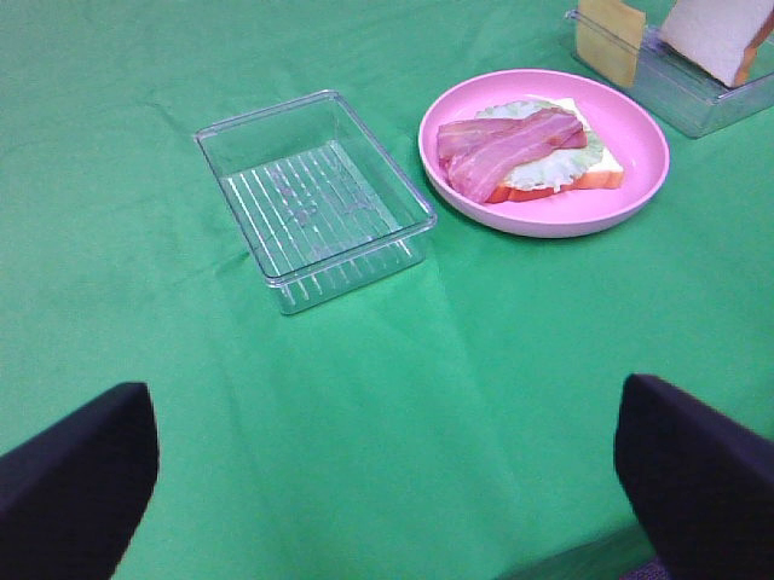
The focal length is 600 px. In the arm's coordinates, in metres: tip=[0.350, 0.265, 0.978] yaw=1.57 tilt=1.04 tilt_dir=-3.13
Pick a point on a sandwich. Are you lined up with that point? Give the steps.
Sandwich: at (519, 151)
Spot straight below the gripper: below the image
Gap right in the image: about 0.114 m
Gap up in the image: about 0.339 m
Image right, in the arm's axes = (cos(yaw), sin(yaw)) = (cos(1.57), sin(1.57)) = (0.001, 1.000)
Image up, in the arm's axes = (-sin(yaw), cos(yaw)) = (-1.000, 0.001)
Move = gap right * image right + gap up * image up = 0.114 * (0.001, 1.000) + 0.339 * (-1.000, 0.001) = (-0.339, 0.114) m
Goal = tip + move = (0.350, 0.265) + (-0.339, 0.114) = (0.011, 0.379) m
Distance to move = sqrt((-0.339)^2 + 0.114^2) = 0.358 m
Lined up (within 0.02 m)? 0.358 >= 0.02, so no
